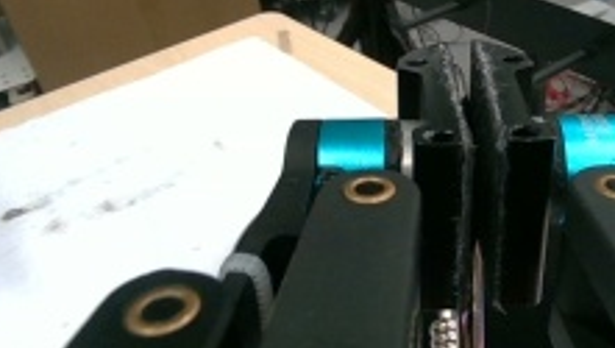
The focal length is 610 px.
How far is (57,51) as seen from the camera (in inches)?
76.00

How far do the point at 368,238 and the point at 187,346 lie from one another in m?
0.021

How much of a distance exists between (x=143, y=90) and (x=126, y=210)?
190mm

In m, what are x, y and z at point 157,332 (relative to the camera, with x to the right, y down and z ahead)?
(-0.013, 0.014, 0.060)

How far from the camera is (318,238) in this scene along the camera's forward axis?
0.067m

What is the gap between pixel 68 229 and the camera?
1.579 feet

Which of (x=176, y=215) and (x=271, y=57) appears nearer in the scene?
(x=176, y=215)

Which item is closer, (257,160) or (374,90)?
(257,160)

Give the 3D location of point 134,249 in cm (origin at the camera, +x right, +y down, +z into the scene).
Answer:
(-11.7, 5.1, 45.1)

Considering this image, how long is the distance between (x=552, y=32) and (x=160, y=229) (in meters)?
0.325

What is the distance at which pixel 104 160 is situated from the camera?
54.8 centimetres

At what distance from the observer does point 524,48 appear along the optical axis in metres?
0.235

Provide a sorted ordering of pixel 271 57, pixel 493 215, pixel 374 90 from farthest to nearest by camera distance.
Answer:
pixel 271 57
pixel 374 90
pixel 493 215

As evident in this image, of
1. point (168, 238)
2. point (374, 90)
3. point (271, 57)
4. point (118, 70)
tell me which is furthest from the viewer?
point (118, 70)

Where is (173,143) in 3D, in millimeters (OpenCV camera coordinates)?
(-113, -28, 551)

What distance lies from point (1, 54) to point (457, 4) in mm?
2240

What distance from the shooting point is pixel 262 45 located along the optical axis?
0.683 meters

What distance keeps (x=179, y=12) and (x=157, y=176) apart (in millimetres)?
1625

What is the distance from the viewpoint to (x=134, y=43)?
201.6cm

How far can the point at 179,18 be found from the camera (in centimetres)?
203.6

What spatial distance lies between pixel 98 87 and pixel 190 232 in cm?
29.6

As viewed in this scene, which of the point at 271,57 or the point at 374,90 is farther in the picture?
the point at 271,57

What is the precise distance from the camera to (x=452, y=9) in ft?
0.858
